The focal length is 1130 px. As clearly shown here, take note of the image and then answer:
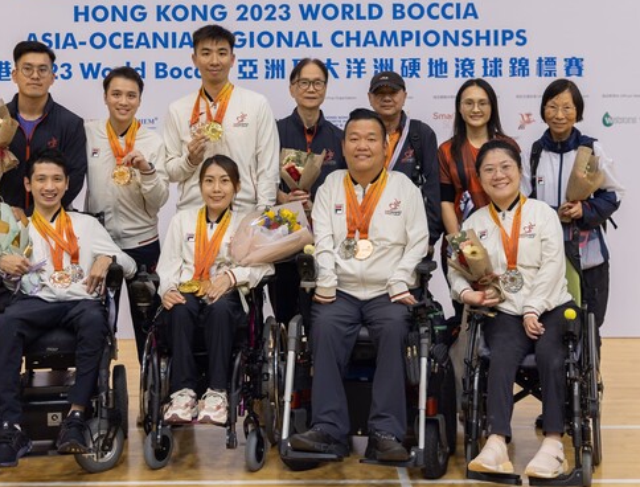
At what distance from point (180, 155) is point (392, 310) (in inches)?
45.5

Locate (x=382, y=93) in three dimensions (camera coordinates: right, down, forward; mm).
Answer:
(253, -606, 4554)

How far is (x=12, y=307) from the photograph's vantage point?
13.3ft

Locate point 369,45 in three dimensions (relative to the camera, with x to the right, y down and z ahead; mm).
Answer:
(301, -1199, 6830)

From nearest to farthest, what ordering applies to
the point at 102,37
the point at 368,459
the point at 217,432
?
the point at 368,459, the point at 217,432, the point at 102,37

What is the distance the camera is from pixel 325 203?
429 cm

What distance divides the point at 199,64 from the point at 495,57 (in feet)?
9.55

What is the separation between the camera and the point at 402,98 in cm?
462

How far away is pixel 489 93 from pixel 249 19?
103 inches

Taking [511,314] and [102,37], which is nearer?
[511,314]

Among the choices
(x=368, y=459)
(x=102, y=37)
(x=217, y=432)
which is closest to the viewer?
(x=368, y=459)

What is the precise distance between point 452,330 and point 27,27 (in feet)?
11.9

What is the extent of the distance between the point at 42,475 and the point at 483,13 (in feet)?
13.4

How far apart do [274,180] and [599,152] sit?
1.28 meters

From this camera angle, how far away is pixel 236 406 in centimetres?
402

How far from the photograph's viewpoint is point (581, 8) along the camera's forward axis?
6881 millimetres

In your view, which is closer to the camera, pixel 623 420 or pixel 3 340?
pixel 3 340

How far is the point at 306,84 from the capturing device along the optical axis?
4597mm

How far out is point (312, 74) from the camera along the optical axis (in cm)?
459

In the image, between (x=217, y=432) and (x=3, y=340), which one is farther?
(x=217, y=432)

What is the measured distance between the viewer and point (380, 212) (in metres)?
4.25

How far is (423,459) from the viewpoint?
394 cm

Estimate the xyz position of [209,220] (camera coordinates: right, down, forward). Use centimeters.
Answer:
(-42, -9, 433)
